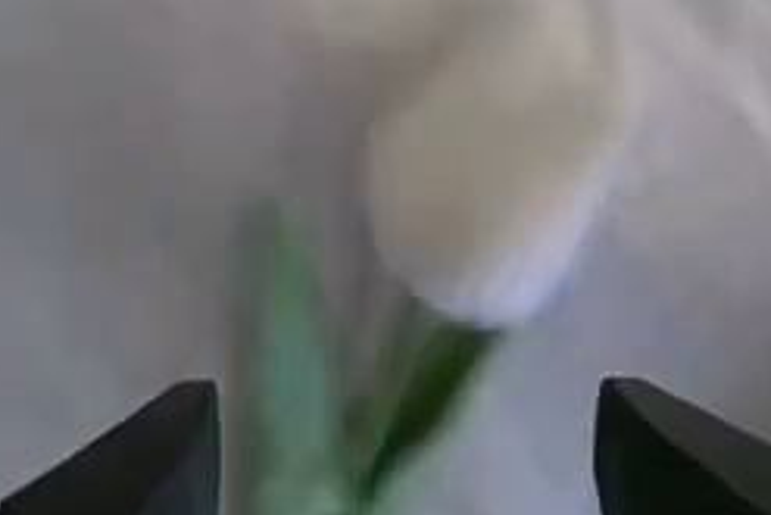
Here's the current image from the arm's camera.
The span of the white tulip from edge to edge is 1.6 in.
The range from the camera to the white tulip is 6.8 in.
